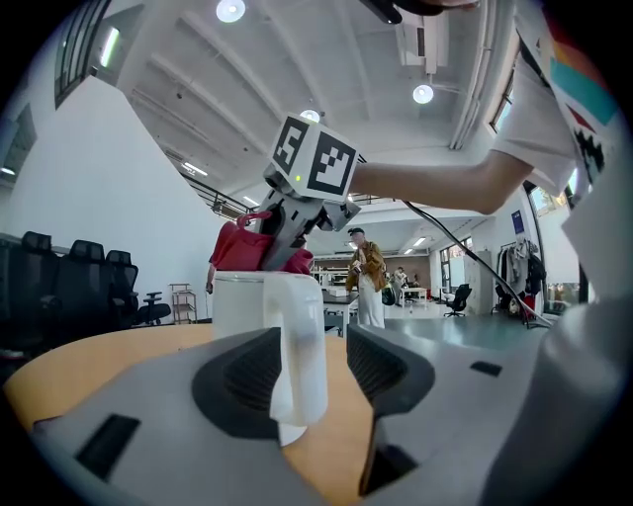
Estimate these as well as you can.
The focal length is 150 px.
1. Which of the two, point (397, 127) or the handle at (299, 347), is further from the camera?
Point (397, 127).
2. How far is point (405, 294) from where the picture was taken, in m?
4.47 m.
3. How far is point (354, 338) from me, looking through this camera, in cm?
7 cm.
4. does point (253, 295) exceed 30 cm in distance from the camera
No.
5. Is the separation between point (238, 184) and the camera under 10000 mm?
Yes.
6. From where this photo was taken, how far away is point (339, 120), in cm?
330 cm.
